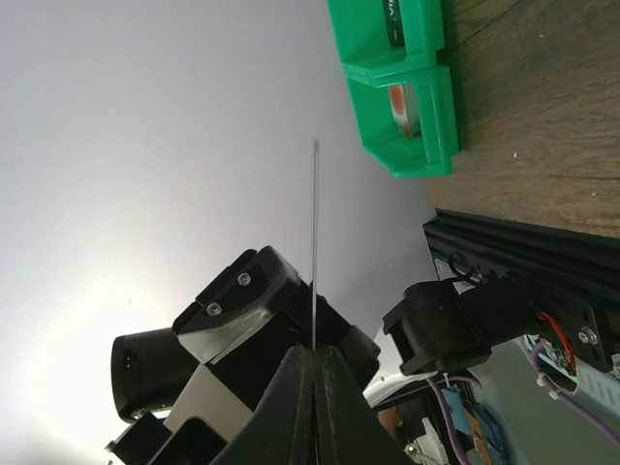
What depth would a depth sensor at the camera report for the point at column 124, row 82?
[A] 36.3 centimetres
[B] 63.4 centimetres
B
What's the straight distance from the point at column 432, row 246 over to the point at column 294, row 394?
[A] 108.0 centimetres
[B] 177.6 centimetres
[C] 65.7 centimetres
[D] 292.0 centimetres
C
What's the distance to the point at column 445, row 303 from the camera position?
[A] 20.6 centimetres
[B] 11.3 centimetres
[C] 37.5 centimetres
C
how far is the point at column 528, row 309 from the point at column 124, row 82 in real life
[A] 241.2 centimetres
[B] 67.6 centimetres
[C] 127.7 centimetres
B
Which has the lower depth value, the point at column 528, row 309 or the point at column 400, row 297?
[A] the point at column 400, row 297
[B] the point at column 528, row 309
B
